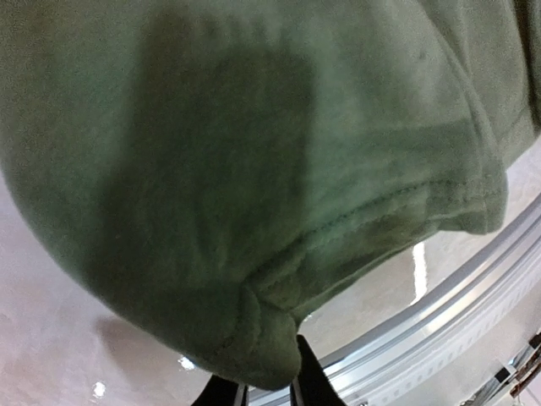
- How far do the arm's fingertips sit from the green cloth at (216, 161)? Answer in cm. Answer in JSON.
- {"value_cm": 6.8}
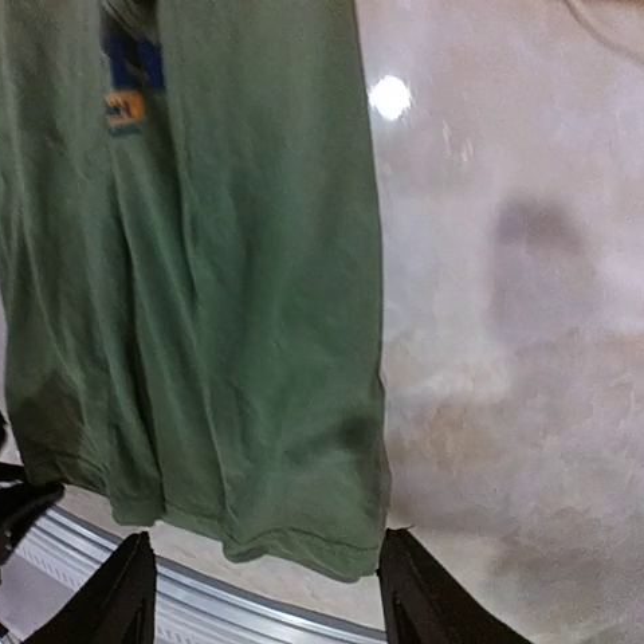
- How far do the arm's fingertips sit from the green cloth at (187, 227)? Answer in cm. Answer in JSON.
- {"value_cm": 15.0}
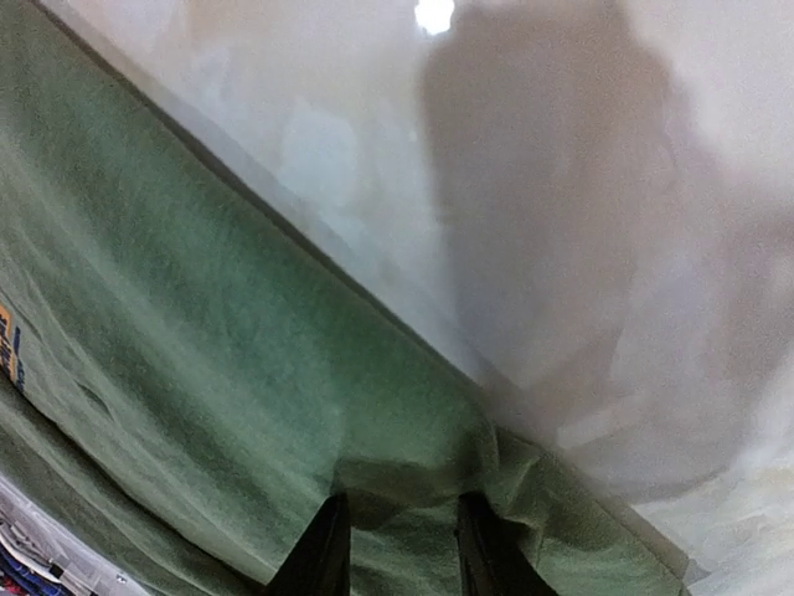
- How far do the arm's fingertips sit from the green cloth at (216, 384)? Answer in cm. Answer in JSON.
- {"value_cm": 5.4}
